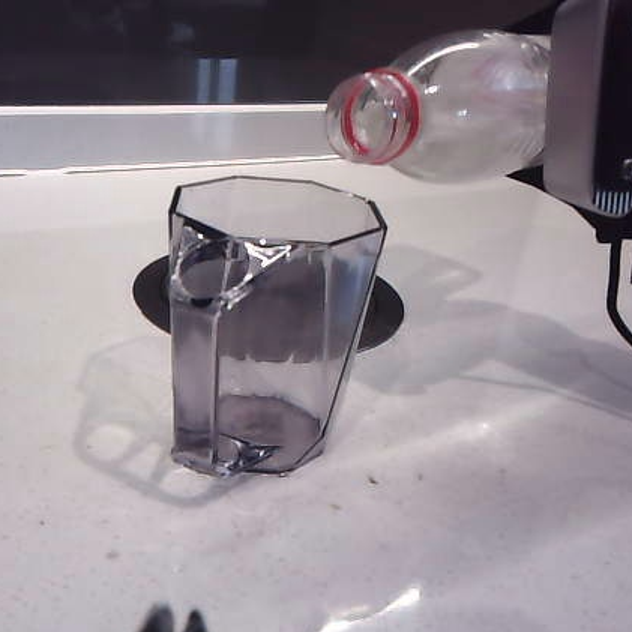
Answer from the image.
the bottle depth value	0.254 m
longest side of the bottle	0.082 m
